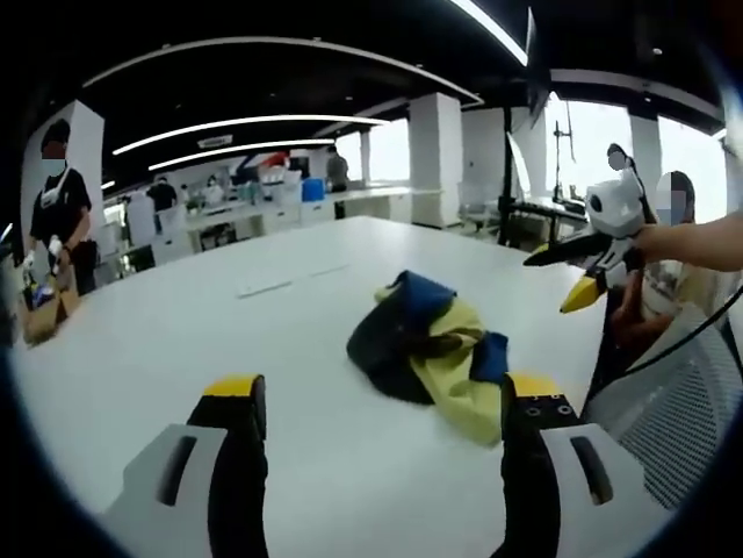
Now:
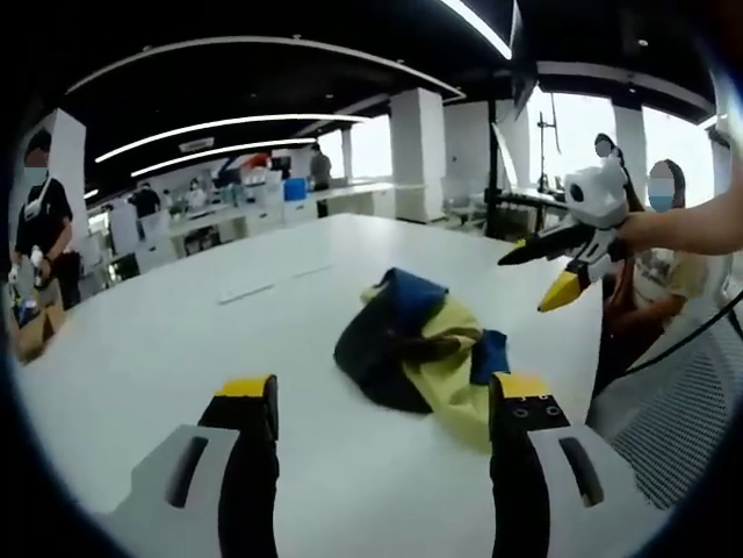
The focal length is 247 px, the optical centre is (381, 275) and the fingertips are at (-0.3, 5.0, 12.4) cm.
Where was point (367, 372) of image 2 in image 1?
[377, 366]
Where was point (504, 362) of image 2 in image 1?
[504, 362]
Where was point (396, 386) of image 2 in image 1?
[403, 379]
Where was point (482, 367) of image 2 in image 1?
[482, 365]
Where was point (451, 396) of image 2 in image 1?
[450, 389]
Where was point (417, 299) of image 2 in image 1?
[426, 300]
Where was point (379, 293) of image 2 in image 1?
[391, 293]
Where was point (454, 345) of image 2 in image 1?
[456, 343]
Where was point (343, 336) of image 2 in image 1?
[355, 331]
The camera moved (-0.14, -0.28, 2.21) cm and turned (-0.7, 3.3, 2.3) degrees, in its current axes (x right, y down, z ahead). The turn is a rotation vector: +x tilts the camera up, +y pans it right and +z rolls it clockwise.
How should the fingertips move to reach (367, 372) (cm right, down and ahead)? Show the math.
Match in image 1: (377, 366)
Lens distortion: too large to triangulate
Estimated depth ≈ 24.0 cm
Right of the camera ≈ -1.5 cm
Down from the camera ≈ 9.9 cm
From the fingertips = (right, down, depth) − fingertips = (-1.5, 9.9, 24.0) − (-0.3, 5.0, 12.4) = (-1.2, 4.9, 11.6) cm
Between the fingers? no
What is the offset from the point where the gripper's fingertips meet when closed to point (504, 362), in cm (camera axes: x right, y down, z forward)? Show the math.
Match in image 1: (504, 362)
Lens distortion: too large to triangulate
Estimated depth ≈ 24.5 cm
Right of the camera ≈ 14.0 cm
Down from the camera ≈ 9.9 cm
From the fingertips = (right, down, depth) − fingertips = (14.0, 9.9, 24.5) − (-0.3, 5.0, 12.4) = (14.3, 4.9, 12.1) cm
Between the fingers? no
